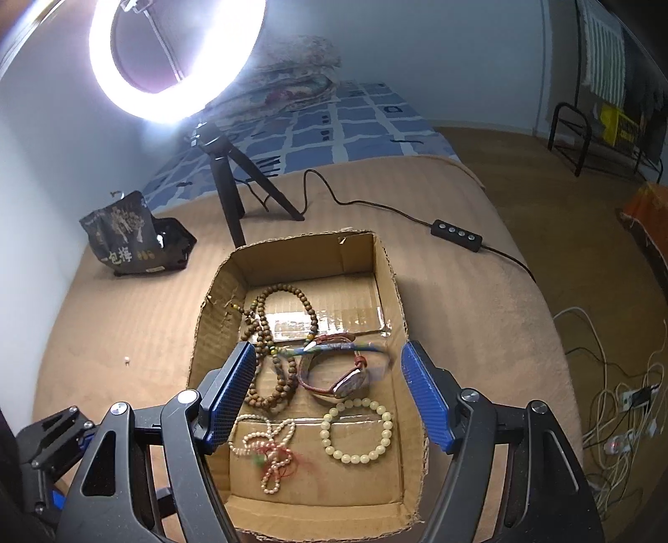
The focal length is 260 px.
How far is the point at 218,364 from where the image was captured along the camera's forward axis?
21.7 cm

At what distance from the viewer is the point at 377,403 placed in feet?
0.640

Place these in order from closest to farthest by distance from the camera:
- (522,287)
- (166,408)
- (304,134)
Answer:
(166,408) < (522,287) < (304,134)

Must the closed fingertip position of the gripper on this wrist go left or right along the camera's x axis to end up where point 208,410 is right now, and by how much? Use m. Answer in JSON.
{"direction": "left", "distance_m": 0.039}

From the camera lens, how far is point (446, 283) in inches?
10.41

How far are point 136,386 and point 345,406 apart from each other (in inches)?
10.71

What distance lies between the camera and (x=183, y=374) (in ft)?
0.820

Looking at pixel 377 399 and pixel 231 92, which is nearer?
pixel 377 399

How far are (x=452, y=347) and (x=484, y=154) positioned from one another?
1285 millimetres

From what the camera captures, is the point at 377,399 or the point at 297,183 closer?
the point at 377,399

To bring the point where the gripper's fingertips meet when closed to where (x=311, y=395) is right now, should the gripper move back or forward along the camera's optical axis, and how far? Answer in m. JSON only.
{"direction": "forward", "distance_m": 0.085}

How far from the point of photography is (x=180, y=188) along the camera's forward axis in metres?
0.594

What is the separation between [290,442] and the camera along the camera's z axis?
18.6cm

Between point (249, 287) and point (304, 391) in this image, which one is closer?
point (304, 391)

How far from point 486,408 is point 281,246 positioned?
23.6 cm

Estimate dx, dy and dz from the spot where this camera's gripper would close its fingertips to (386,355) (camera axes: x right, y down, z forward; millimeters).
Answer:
(52, 35, 95)

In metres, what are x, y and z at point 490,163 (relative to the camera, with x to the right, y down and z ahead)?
(0.792, -0.556, 0.987)

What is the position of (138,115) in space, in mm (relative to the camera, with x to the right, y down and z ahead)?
(-239, -204, 207)

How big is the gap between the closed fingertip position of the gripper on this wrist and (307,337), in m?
0.122

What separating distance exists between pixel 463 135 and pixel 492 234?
1333 mm

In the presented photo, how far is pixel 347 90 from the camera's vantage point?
998 mm

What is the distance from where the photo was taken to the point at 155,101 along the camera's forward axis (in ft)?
0.643

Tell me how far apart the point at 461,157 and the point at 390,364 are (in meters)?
1.228

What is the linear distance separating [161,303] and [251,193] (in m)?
0.264

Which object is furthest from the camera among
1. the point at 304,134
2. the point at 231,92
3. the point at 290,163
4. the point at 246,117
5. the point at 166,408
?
the point at 246,117

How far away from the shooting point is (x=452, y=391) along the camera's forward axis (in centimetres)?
7.5

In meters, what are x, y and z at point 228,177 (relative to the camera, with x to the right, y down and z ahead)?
(-0.124, -0.124, 0.285)
